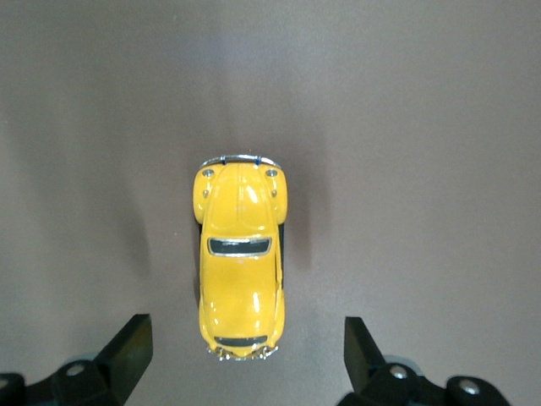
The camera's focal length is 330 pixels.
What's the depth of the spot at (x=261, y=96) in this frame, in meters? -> 0.172 m
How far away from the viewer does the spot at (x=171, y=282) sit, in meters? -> 0.187 m
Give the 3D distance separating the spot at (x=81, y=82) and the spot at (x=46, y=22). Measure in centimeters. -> 3.1 cm
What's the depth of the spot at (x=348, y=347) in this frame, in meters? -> 0.141 m
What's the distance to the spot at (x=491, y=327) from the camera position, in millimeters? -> 207 mm
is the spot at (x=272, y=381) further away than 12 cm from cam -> yes
